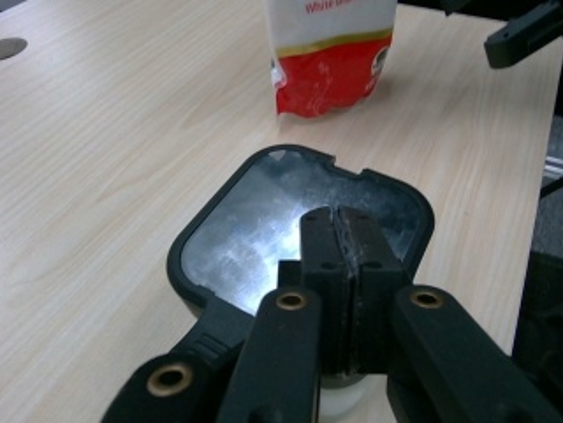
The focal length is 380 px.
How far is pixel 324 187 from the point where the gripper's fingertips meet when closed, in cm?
2.7

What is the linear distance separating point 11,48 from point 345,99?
13.89 inches

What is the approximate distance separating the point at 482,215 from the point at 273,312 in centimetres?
20.6

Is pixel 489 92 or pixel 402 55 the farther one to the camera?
pixel 402 55

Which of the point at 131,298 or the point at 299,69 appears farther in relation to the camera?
the point at 299,69

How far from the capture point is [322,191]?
0.132m

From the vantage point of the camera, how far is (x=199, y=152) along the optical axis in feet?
0.932

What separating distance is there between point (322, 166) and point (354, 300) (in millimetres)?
75

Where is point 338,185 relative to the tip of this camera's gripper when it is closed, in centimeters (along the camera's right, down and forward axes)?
(0.4, -1.6, 2.0)

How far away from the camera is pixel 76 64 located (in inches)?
14.75

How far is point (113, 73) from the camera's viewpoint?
362 mm

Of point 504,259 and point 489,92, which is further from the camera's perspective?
point 489,92

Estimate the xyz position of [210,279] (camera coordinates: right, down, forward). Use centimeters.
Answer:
(-2.2, 2.2, 12.3)

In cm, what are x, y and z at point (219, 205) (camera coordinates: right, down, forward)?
(-2.2, -0.2, 14.0)

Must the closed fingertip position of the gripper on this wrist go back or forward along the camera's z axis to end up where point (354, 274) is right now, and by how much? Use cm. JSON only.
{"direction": "back", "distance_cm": 3.3}

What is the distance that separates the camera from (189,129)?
0.990 feet

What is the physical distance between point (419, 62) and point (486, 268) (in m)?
0.211

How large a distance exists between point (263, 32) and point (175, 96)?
0.126 m

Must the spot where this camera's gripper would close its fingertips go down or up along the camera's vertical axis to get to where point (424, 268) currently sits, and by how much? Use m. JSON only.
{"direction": "down", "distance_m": 0.025}

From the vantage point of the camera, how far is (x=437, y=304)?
0.227 ft

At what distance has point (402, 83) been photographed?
12.55 inches

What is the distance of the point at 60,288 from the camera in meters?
0.223

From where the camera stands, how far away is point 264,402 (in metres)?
0.050

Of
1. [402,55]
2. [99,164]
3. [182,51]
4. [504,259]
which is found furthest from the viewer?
[182,51]

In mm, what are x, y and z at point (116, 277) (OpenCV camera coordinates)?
(-94, 38, 224)

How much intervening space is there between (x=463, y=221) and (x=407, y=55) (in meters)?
0.191

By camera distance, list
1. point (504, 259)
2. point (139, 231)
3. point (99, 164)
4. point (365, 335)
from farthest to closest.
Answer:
point (99, 164) → point (139, 231) → point (504, 259) → point (365, 335)
